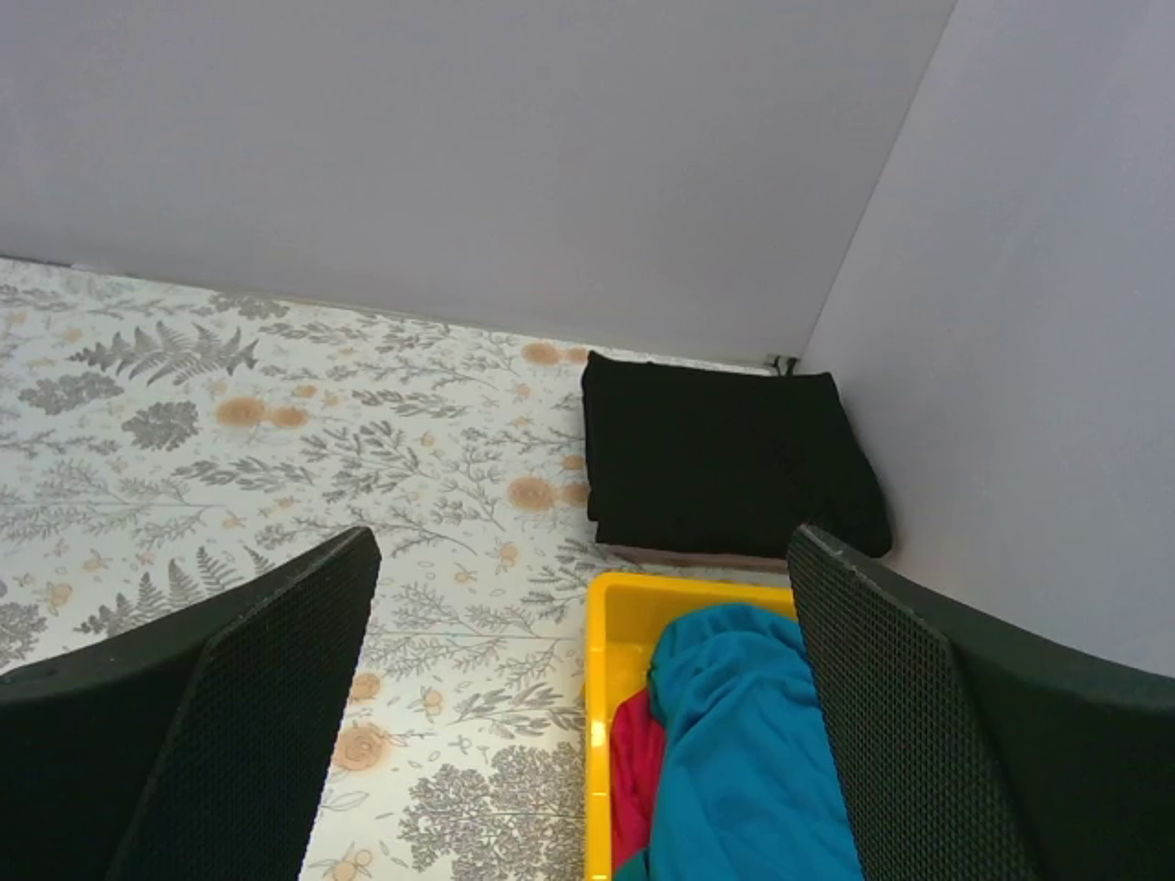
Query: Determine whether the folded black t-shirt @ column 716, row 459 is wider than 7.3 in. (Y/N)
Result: Y
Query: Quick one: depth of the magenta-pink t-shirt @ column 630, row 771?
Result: 16.5 in
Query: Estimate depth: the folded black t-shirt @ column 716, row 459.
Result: 23.2 in
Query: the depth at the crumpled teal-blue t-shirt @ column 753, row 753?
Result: 16.2 in
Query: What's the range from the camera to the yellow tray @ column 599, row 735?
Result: 15.5 in
